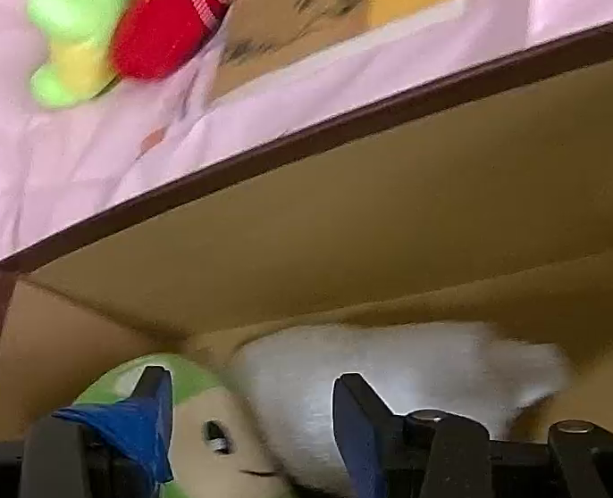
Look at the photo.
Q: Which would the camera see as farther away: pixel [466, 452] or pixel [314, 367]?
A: pixel [314, 367]
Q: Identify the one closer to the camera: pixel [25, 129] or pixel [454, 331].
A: pixel [454, 331]
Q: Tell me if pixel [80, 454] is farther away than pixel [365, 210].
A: No.
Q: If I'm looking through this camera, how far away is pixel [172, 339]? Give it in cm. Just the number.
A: 35.5
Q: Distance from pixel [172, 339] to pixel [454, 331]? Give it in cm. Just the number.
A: 20.4
